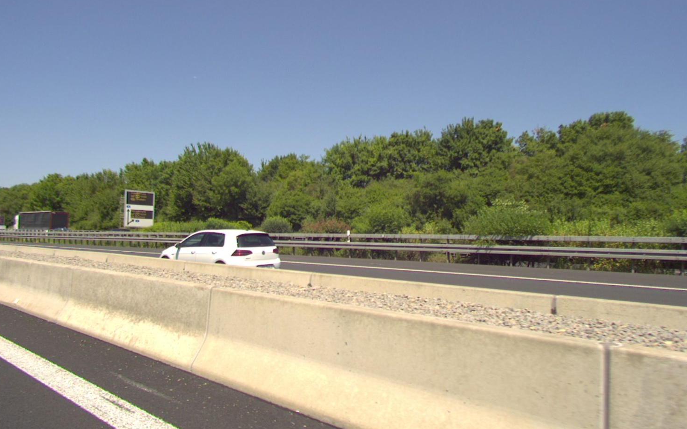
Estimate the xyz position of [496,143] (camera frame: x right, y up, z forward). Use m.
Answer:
(15.62, 7.05, 48.43)

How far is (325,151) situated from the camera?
62821 millimetres

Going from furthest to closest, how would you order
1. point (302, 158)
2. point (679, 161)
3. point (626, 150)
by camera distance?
point (302, 158), point (679, 161), point (626, 150)

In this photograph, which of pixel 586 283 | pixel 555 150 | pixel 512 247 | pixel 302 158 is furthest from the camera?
pixel 302 158

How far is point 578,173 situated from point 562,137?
33.0ft

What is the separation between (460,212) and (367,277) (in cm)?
3664

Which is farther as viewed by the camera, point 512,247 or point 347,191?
point 347,191

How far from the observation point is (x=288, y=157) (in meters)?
71.1

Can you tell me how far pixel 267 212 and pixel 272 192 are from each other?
22.0ft

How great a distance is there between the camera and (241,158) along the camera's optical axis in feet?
236

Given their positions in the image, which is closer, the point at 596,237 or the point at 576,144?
the point at 596,237

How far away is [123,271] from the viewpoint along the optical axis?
8690 millimetres

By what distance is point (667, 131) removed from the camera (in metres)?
44.4

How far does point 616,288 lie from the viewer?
1157 centimetres

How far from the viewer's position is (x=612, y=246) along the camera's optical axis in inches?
695

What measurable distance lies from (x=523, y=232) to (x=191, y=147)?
2495 inches

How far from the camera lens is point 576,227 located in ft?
59.0

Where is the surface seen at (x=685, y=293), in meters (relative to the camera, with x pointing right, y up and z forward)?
(7.53, -1.69, 10.62)

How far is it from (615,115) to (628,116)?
1.11 metres

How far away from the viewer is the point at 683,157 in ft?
137

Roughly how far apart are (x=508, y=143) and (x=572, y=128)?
6721 millimetres

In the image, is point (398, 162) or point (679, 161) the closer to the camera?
point (679, 161)

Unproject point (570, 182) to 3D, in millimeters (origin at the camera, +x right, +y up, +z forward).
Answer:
(18818, 2599, 39587)
